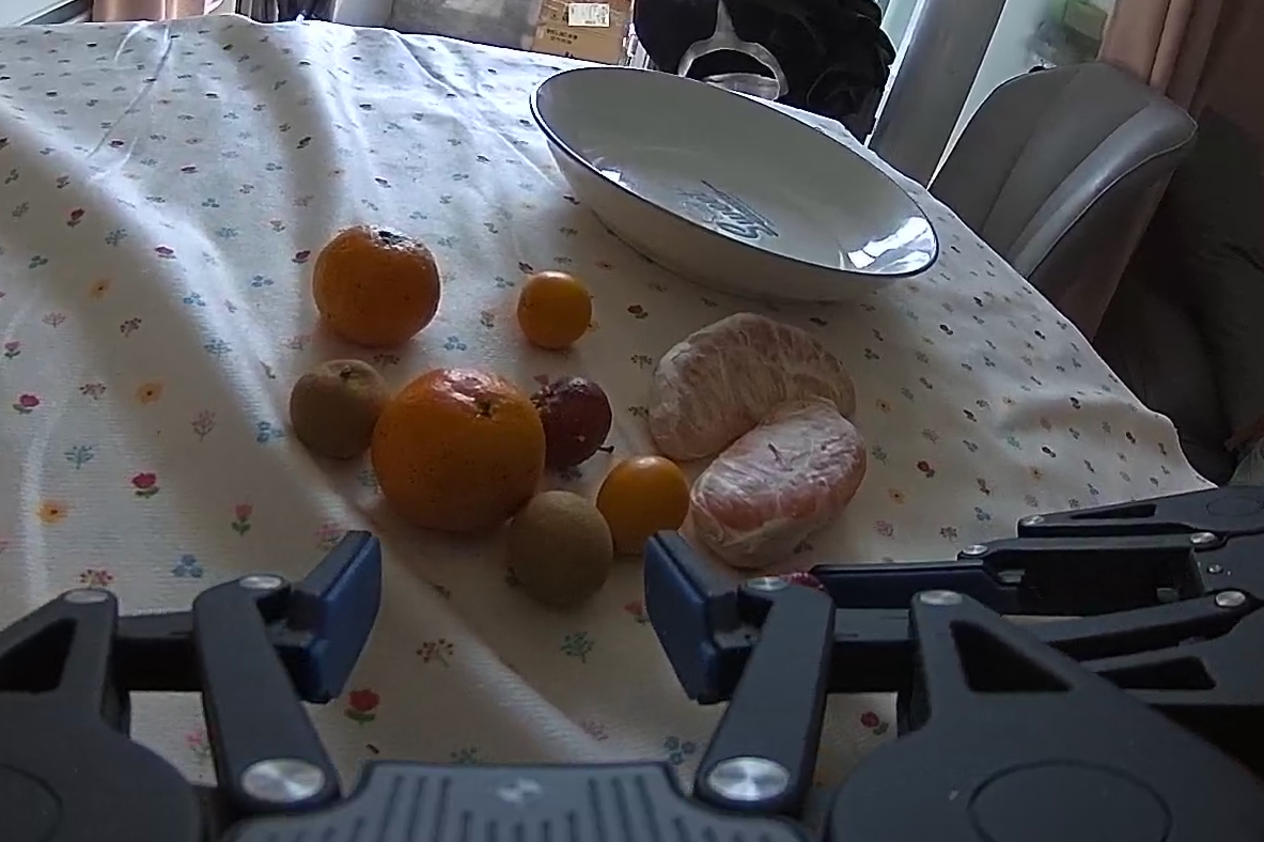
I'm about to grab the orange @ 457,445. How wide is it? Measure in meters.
0.042
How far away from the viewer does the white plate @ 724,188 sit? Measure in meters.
0.405
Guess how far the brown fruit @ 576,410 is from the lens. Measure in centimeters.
21.6
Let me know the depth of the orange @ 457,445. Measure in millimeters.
184
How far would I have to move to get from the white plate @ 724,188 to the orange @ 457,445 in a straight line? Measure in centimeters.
27.6
